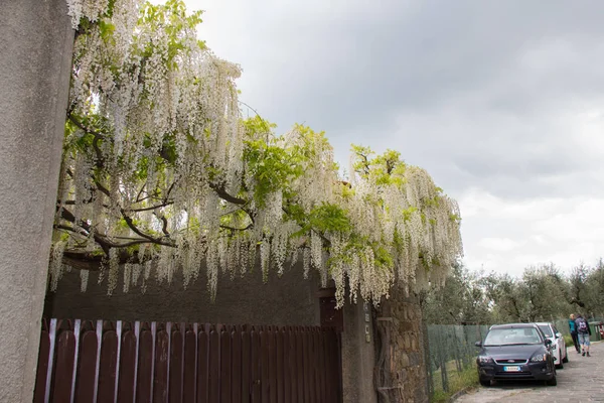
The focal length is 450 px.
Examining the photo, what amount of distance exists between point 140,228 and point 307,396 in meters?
4.08

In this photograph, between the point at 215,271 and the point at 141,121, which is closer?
the point at 141,121

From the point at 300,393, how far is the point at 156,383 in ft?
6.88

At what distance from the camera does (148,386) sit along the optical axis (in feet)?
9.46

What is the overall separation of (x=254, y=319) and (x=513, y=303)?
24.8m

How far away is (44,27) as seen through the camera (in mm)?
2102

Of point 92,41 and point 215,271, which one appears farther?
point 215,271

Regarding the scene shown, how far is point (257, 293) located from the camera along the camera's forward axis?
7.02 meters

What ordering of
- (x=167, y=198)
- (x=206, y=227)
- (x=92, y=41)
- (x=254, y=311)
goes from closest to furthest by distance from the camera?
(x=92, y=41), (x=167, y=198), (x=206, y=227), (x=254, y=311)

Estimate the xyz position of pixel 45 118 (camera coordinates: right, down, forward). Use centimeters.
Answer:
(-115, -37, 202)

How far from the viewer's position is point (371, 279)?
5461mm

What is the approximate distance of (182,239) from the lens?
21.9ft

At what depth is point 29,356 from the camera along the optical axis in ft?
6.04

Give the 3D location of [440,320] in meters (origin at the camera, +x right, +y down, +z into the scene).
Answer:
(6.86, 5.91, 22.33)

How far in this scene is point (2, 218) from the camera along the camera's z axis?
1.82 meters

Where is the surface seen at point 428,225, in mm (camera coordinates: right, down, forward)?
(1863, 349, 6648)

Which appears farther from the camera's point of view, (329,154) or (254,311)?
(254,311)

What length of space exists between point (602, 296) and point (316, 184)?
34.1 meters

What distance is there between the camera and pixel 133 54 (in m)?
3.21

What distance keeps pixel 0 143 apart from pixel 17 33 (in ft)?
1.73

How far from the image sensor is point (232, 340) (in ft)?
12.4

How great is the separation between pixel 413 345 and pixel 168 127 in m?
5.51

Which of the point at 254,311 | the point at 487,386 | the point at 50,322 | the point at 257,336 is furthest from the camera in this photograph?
the point at 487,386
